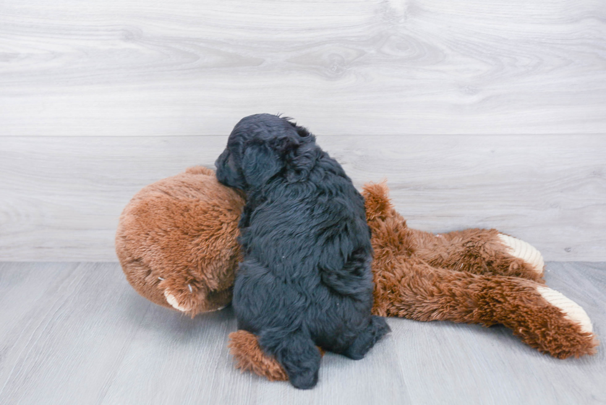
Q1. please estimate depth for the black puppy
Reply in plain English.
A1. The black puppy is at a depth of 0.618 metres.

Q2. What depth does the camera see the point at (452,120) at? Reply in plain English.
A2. From where the picture was taken, the point at (452,120) is about 0.797 metres away.

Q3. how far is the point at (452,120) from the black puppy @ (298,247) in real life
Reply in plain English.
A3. distance from the black puppy @ (298,247) to the point at (452,120) is roughly 0.314 metres

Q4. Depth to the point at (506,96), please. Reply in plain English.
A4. Relative to the camera, the point at (506,96) sits at a depth of 0.790 metres.

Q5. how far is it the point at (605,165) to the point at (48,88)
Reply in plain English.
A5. The point at (605,165) and the point at (48,88) sit about 0.766 metres from each other.

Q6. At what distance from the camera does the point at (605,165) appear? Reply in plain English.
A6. In camera coordinates, the point at (605,165) has a depth of 0.822 metres.

